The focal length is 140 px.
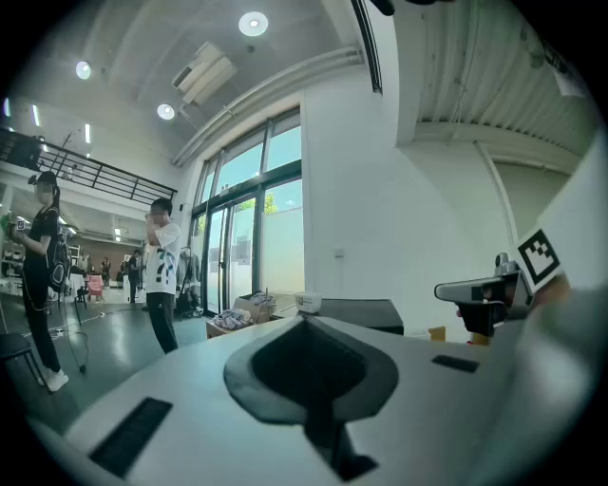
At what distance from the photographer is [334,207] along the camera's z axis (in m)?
1.415

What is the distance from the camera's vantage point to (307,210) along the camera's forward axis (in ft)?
5.089

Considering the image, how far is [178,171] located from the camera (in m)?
3.429

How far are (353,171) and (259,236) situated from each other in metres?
1.572

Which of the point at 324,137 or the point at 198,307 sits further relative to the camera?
the point at 198,307

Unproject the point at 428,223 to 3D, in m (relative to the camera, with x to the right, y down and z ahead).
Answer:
(1.124, -0.197, 1.010)

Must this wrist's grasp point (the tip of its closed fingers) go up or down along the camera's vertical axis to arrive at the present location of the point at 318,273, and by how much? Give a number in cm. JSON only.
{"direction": "down", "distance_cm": 23.1}

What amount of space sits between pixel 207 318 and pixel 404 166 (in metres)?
3.926

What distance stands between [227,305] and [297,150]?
9.707ft

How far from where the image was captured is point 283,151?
2.255m

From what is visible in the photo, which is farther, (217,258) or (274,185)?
(217,258)

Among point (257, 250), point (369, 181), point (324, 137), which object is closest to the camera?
point (369, 181)

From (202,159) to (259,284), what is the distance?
4215mm

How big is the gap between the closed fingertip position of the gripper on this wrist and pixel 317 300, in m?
0.591

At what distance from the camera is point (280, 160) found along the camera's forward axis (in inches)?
87.99

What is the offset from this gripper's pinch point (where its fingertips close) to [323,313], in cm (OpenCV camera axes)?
(9.6, 27.7, 53.8)

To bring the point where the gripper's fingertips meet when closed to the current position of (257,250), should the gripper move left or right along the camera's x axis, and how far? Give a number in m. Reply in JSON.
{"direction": "left", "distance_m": 0.679}

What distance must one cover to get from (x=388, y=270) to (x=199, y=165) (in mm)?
5188

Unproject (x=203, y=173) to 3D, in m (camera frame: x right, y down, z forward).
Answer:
(-2.901, -2.149, 3.459)

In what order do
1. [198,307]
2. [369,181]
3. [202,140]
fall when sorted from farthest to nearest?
[202,140]
[198,307]
[369,181]

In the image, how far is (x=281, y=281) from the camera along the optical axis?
75.33 inches

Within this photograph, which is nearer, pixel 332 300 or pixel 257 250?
pixel 332 300

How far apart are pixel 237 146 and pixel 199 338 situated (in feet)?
13.499

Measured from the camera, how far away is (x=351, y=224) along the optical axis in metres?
1.322

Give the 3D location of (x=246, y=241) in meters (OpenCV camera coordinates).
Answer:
(-0.929, -0.068, 2.298)

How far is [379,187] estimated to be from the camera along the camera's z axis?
1.238 m

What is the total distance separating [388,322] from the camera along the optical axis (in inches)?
18.28
